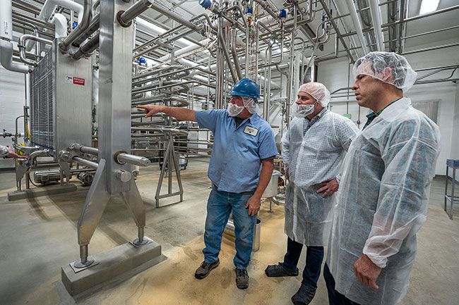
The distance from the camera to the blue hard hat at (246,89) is 6.9 feet.
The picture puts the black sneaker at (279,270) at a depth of 7.5 feet.
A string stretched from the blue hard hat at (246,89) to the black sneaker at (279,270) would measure 5.4 feet.
